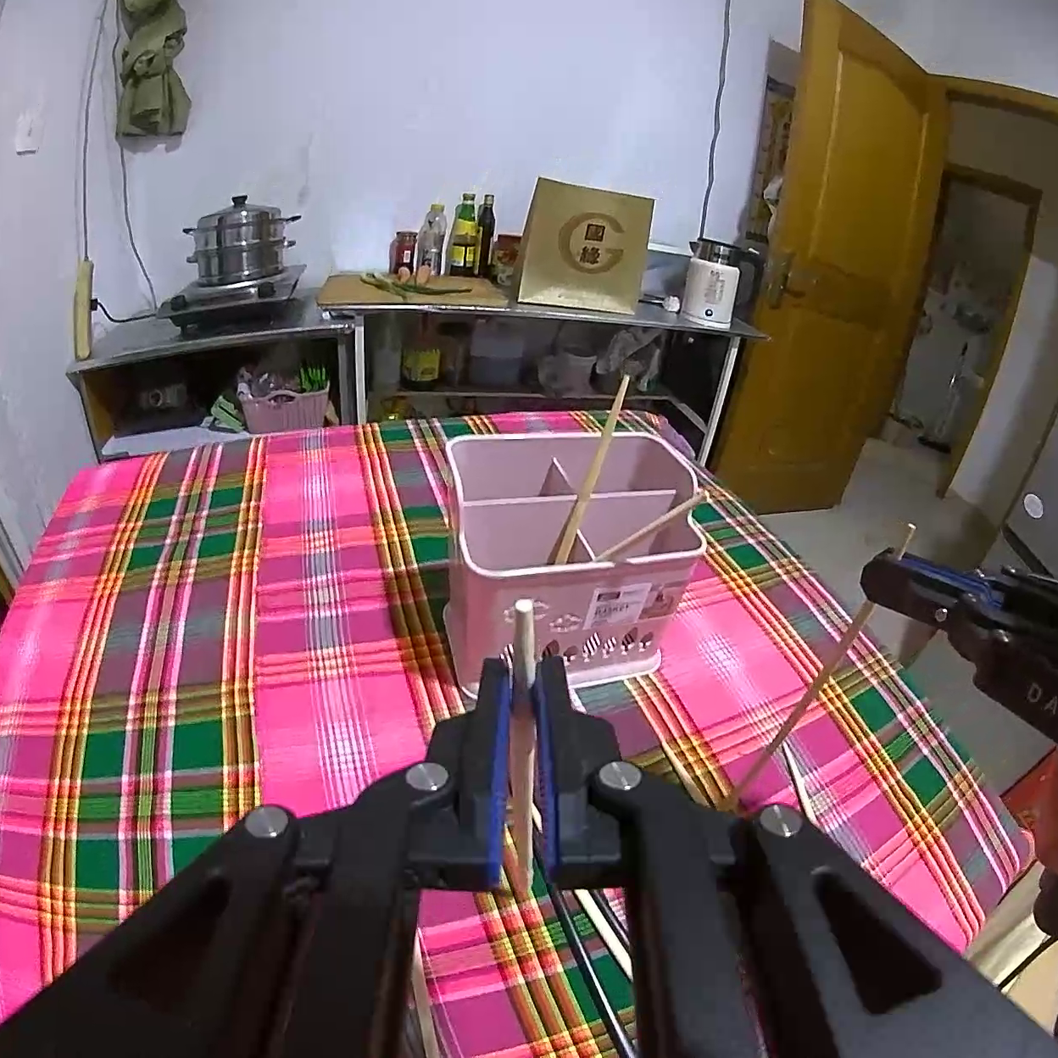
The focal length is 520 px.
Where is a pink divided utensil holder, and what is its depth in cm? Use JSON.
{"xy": [604, 615], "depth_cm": 31.0}
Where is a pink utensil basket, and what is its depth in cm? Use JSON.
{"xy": [283, 409], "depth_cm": 112.1}
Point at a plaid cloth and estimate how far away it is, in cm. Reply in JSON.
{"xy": [222, 635], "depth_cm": 33.8}
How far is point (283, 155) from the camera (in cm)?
107.9
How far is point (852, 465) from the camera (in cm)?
191.2
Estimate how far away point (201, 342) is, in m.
0.94
